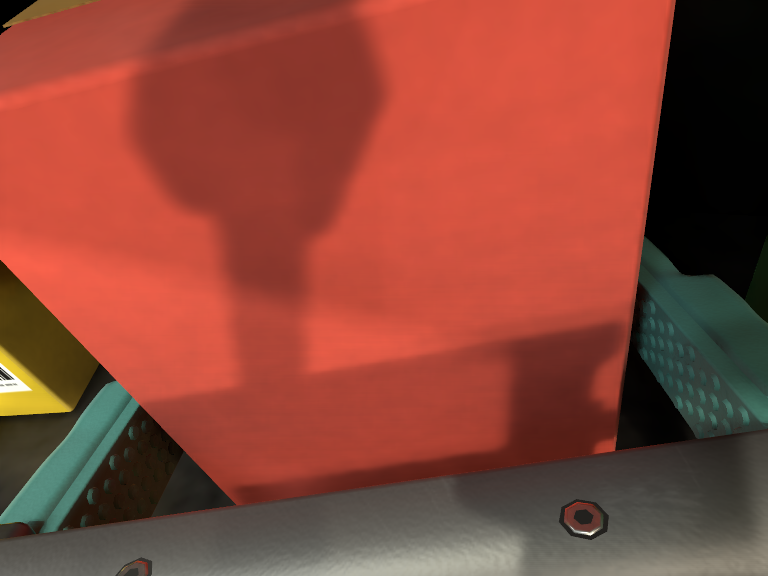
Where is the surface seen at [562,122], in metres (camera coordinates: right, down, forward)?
(0.023, -0.021, 0.070)

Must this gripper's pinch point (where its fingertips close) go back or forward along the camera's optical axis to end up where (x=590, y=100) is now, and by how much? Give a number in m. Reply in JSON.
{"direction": "back", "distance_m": 0.084}

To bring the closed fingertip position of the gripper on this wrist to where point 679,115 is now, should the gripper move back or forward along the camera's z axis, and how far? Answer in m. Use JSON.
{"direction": "forward", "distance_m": 0.119}

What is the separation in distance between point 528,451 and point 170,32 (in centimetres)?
11.2

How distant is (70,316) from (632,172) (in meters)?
0.09

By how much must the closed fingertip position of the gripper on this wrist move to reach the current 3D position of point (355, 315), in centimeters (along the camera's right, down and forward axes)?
(-0.9, -0.1, -5.9)

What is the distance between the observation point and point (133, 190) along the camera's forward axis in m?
0.07

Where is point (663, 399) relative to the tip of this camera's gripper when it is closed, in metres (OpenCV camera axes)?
(0.116, 0.042, 0.079)

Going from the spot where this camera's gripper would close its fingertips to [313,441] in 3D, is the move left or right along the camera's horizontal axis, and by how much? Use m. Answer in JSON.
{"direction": "left", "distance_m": 0.020}

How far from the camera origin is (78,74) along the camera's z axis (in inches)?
2.58

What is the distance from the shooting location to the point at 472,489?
0.202ft

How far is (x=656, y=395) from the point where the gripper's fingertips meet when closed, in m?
0.15

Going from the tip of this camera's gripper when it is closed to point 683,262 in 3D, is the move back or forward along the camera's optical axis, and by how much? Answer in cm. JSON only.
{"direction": "forward", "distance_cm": 13.0}

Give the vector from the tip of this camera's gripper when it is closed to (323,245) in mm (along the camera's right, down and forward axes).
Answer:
(-13, -12, -70)

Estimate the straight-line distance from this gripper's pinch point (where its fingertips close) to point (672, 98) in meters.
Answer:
0.20

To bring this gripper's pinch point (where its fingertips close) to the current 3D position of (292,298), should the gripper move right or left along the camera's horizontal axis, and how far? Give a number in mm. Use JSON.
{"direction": "left", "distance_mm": 19}

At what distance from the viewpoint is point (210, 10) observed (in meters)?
0.07

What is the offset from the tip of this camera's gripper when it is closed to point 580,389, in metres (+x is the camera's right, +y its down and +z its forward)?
(0.037, 0.016, -0.041)

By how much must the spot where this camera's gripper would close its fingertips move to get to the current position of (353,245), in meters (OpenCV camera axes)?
(-0.009, -0.012, -0.069)

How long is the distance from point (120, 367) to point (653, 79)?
0.324 feet
